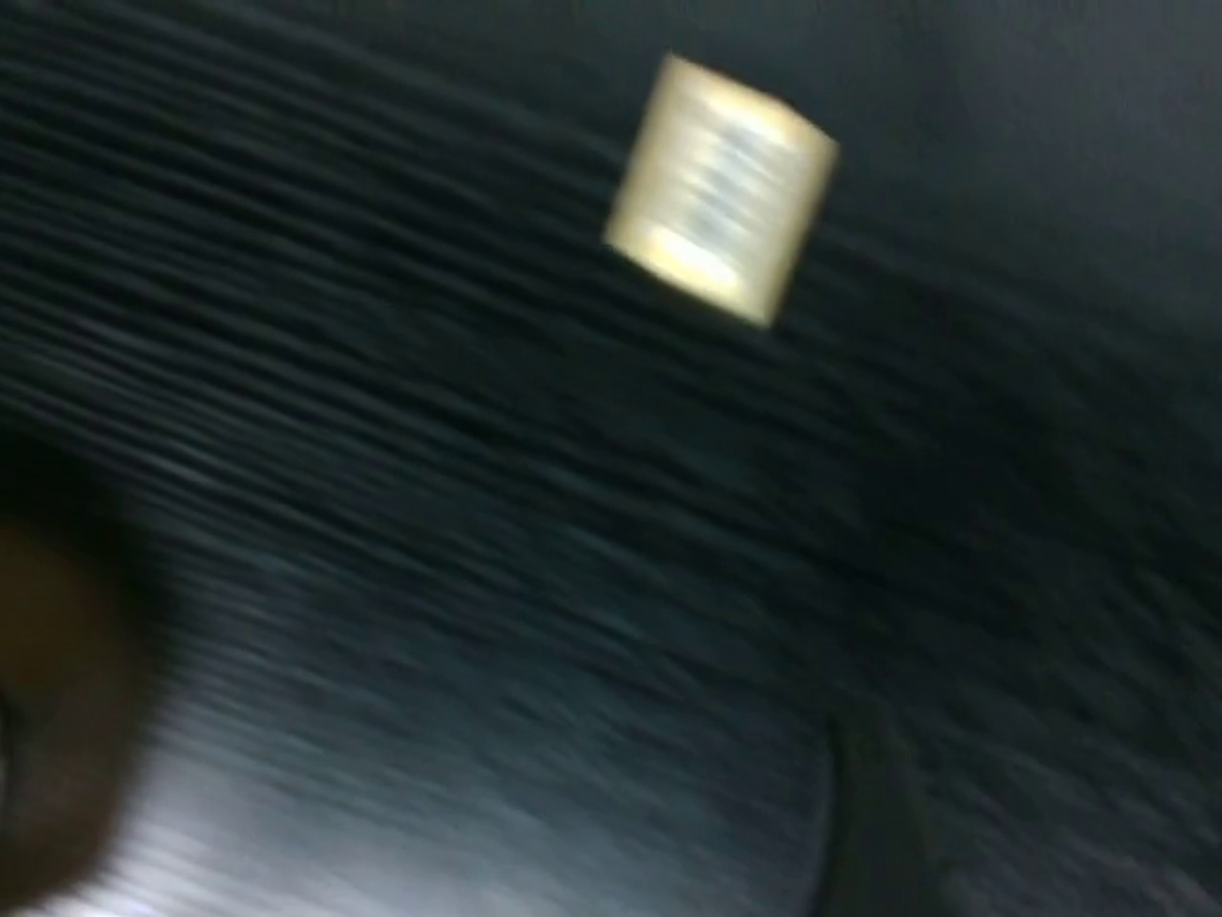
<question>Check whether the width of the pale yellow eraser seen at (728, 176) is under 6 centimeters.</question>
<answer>Yes.</answer>
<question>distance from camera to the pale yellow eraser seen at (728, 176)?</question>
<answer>Around 20.9 centimeters.</answer>
